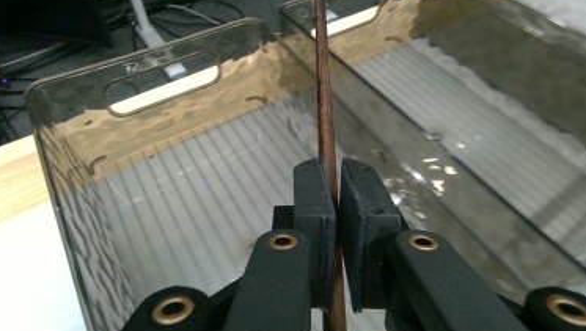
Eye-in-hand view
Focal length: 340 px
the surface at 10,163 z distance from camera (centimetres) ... 27.8
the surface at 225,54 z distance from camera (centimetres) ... 25.5
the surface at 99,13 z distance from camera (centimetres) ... 114.5
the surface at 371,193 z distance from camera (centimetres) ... 8.7
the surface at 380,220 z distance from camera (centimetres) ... 7.8
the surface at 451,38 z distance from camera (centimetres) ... 32.1
